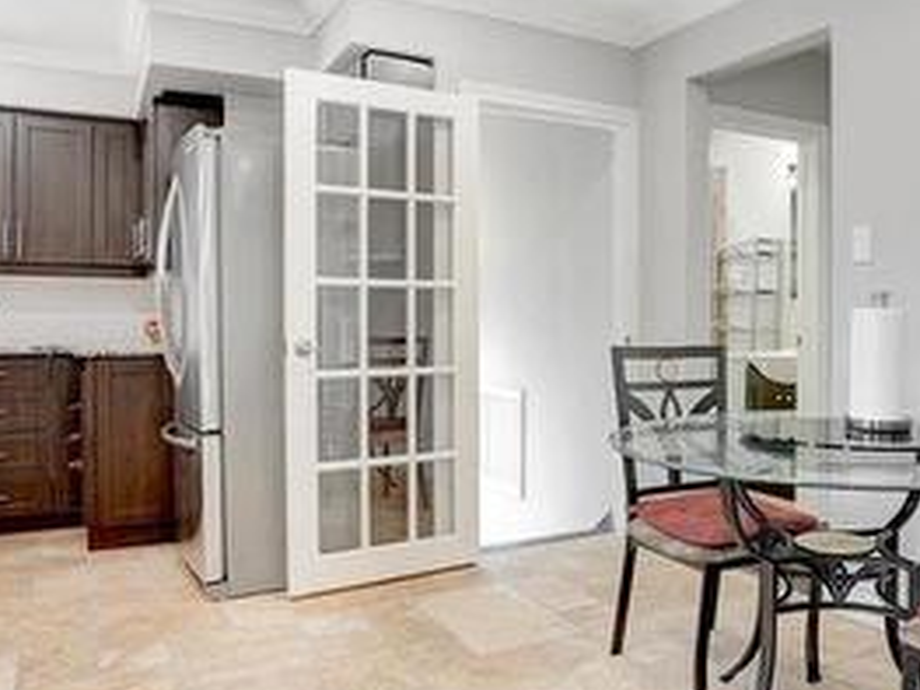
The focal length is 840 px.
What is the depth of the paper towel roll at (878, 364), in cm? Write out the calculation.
Endpoints: (880, 295), (891, 433)
Actual size: about 33.9 cm
Size in pixels = sqrt((891 - 880)^2 + (433 - 295)^2) = 138 px
Depth = focal length * actual size / size in pixels = 840 * 33.9 / 138 = 206.3 cm
